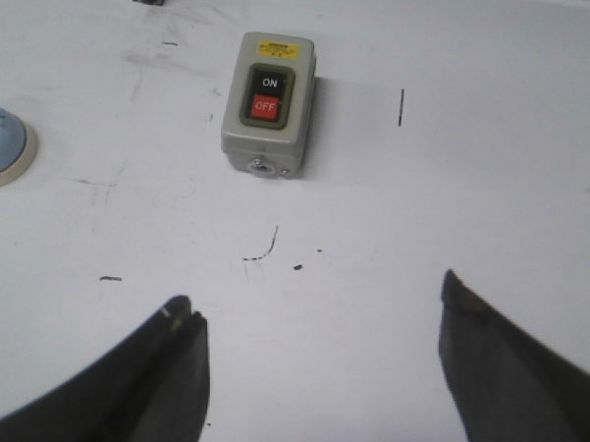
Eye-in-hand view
how much sideways and how much vertical for the gripper to target the grey switch box at pixel column 269, row 103
Left by 34 millimeters / up by 11 millimeters
The grey switch box at pixel column 269, row 103: still ahead of the fingertips after they advance 200 millimeters in the direction they face? (Y/N)
Y
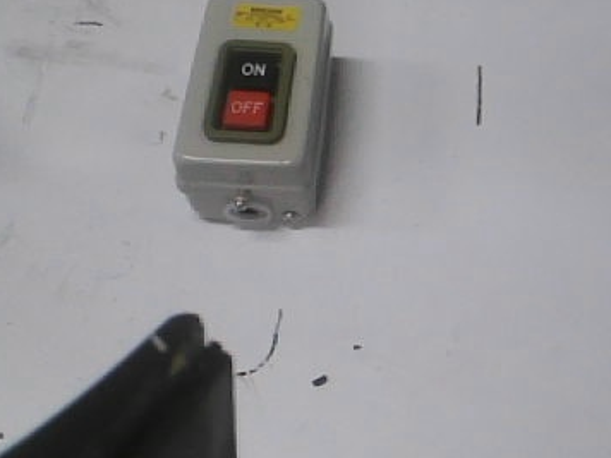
The grey switch box at pixel column 249, row 141: still ahead of the fingertips after they advance 100 millimeters in the direction they face? (Y/N)
Y
